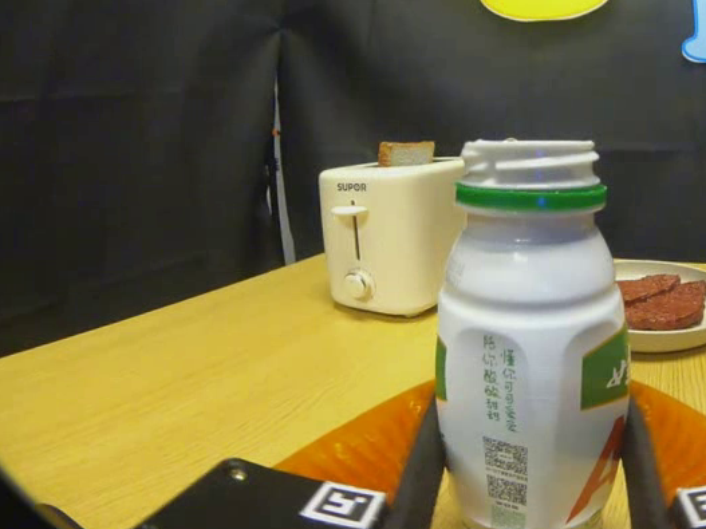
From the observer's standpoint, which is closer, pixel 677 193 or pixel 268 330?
pixel 268 330

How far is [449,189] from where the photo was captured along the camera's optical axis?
402 mm

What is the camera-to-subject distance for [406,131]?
2.526 feet

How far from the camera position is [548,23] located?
57.6 centimetres

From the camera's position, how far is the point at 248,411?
27.1 cm

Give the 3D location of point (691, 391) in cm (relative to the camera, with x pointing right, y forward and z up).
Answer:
(20.3, 21.0, -10.5)

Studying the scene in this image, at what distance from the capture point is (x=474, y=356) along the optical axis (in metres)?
0.096

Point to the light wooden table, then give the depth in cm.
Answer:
(205, 368), 33.5 cm

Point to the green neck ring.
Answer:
(532, 198)

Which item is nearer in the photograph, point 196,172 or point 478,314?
point 478,314

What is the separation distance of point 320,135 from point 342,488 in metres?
0.860

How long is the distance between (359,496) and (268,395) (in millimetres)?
226

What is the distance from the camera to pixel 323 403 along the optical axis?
0.276 metres

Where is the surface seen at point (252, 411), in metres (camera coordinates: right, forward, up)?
(-0.075, 0.272, -0.108)

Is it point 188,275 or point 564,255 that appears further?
point 188,275

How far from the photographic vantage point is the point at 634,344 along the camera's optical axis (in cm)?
25.8

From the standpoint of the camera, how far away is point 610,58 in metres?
0.537

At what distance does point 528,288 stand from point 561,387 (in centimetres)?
2.8

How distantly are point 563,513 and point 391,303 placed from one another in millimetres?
302
